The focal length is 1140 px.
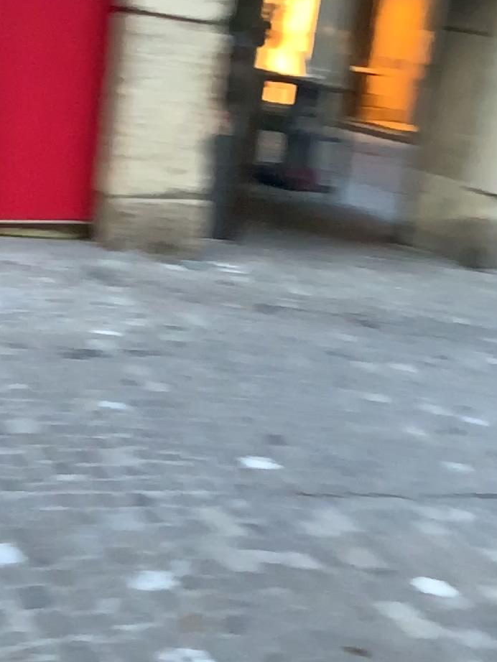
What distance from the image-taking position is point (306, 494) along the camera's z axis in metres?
3.64

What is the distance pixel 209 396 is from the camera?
4.36 m

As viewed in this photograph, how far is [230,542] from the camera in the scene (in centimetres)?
316

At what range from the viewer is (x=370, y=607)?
9.66 feet

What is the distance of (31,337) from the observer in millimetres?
4550
